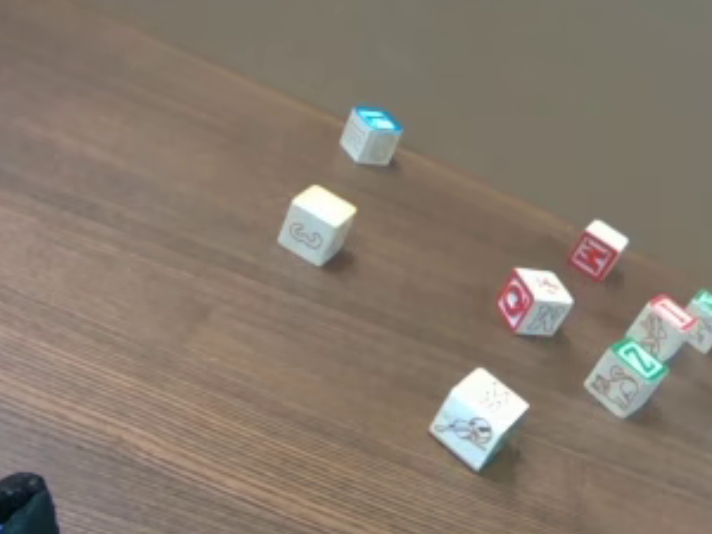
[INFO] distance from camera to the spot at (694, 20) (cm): 52.5
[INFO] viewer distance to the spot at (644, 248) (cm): 62.0
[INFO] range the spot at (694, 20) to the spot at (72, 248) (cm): 43.7
